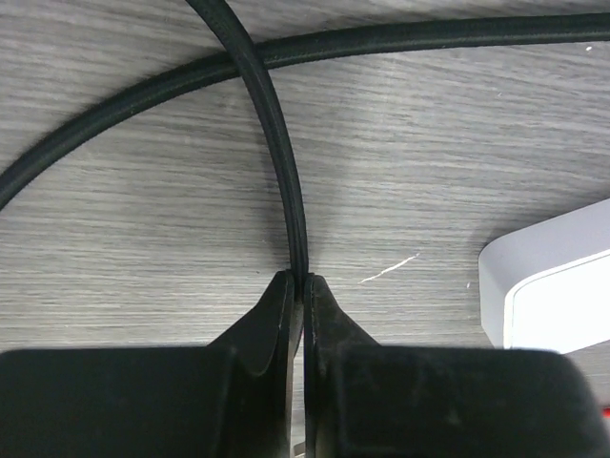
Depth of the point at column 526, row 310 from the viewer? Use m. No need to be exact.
0.16
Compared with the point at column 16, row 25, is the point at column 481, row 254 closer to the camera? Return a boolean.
False
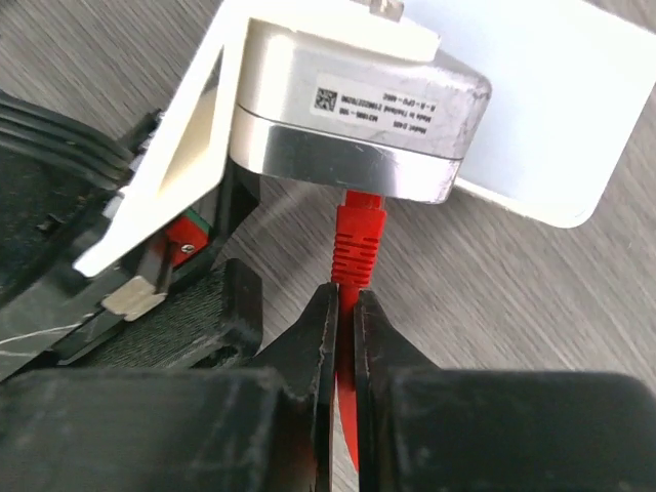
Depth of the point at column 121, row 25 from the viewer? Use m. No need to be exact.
0.17
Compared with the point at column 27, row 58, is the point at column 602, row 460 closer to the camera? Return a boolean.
True
